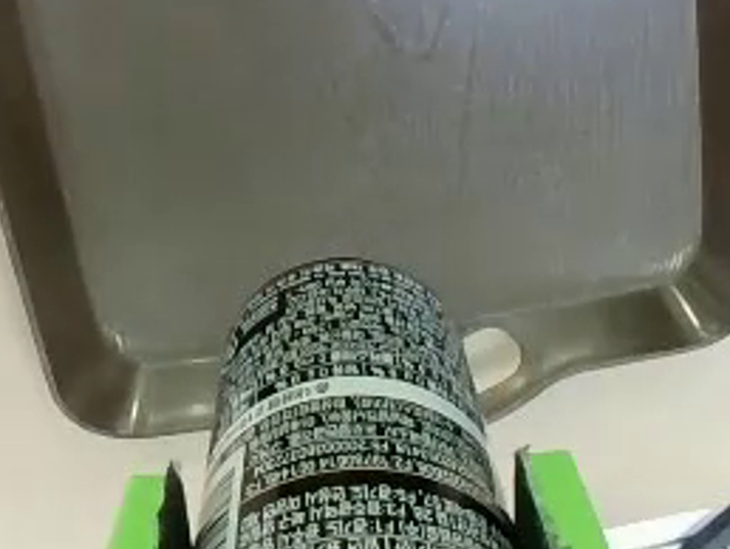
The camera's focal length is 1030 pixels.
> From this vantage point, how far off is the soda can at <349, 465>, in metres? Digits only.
0.133
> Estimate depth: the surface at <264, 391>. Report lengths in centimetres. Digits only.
15.7
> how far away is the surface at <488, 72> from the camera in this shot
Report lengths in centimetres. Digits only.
37.3
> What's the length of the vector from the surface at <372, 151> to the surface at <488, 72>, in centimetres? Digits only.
5.3
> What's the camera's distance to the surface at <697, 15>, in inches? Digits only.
14.6
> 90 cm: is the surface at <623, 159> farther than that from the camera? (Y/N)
N.
